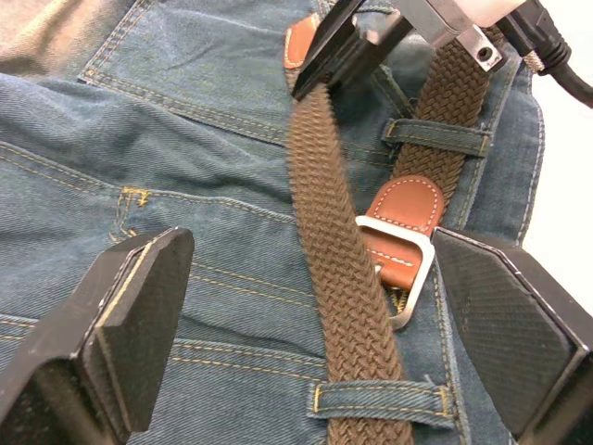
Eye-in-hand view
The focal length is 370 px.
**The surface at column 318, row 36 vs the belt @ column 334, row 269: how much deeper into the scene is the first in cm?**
about 3.2 cm

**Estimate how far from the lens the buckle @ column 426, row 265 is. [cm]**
about 15.0 cm

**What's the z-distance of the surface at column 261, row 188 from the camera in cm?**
about 18.2 cm

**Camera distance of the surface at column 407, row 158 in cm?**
about 17.9 cm

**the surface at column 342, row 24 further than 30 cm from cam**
no

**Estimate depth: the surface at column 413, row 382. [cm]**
about 13.1 cm

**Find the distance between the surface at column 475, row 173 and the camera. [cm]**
about 16.8 cm

